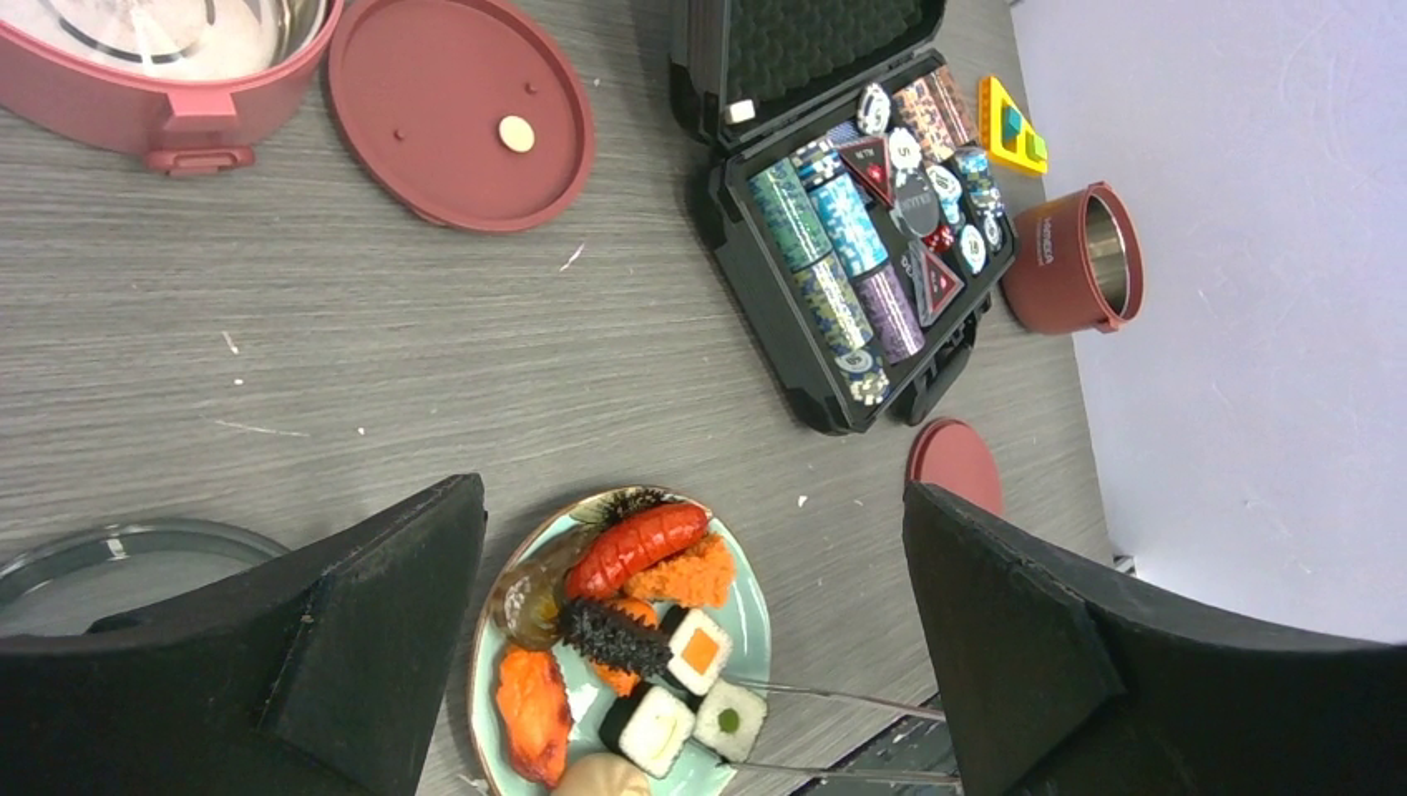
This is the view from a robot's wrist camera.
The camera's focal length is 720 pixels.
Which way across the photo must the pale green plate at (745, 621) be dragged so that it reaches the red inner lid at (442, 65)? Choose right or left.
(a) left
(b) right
a
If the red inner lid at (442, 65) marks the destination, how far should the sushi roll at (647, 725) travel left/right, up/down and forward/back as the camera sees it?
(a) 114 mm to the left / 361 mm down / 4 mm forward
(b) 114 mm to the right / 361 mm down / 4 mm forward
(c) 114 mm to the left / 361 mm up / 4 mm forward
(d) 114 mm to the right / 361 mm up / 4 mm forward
c
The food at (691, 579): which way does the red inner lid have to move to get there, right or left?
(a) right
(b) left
a
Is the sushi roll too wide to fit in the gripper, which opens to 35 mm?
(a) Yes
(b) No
a
